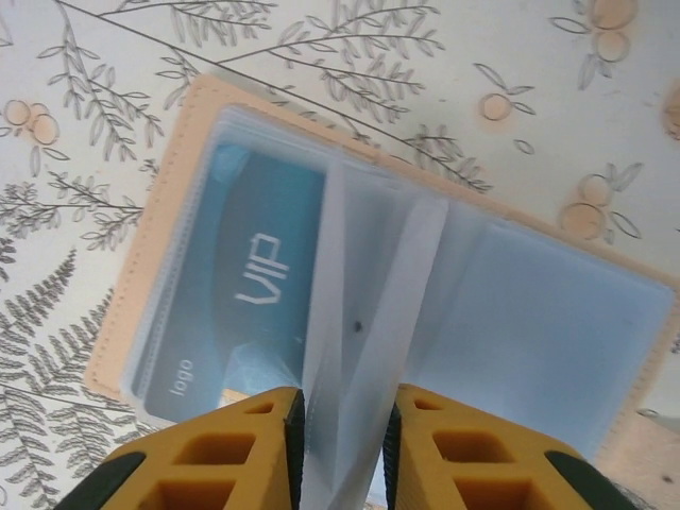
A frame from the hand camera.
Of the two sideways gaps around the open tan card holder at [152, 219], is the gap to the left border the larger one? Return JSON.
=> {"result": "no"}
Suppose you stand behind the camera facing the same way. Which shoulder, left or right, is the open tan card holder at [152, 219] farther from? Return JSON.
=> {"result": "right"}
